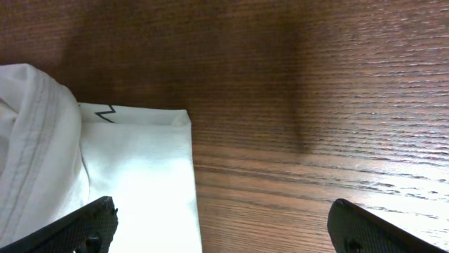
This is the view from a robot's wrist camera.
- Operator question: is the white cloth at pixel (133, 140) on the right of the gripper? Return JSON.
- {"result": false}
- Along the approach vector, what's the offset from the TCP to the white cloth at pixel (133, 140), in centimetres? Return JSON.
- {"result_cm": 5.2}
